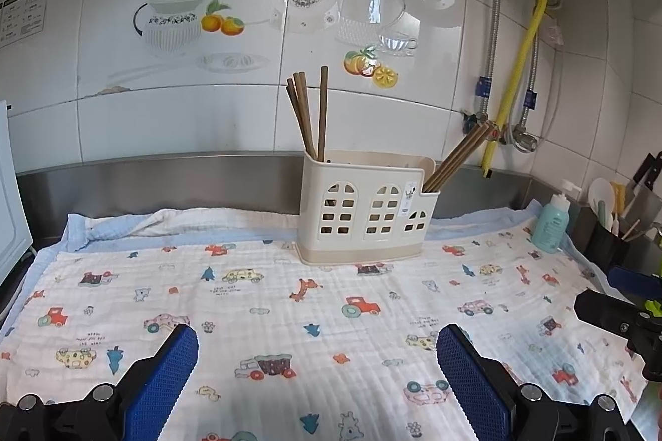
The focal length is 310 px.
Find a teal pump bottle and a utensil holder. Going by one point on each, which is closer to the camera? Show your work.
Teal pump bottle: pixel (552, 221), depth ≈ 50.8 cm
Utensil holder: pixel (364, 208), depth ≈ 38.5 cm
Depths: 38.5 < 50.8
Closer to the camera: utensil holder
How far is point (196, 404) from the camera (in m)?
0.22
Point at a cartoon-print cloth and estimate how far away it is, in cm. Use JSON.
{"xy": [317, 437], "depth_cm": 20.8}
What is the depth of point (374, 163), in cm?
42.1
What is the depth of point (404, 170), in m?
0.36
